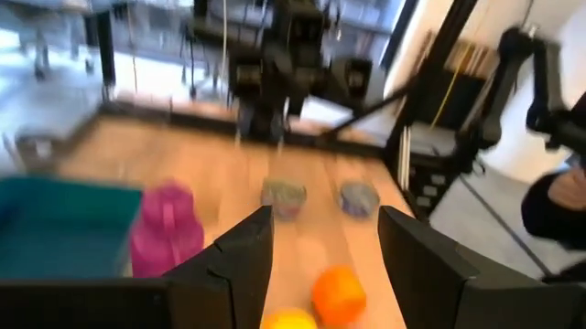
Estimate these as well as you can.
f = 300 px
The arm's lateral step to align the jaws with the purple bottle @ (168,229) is 5.1 inches left.
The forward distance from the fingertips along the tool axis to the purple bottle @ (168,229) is 5.6 inches.
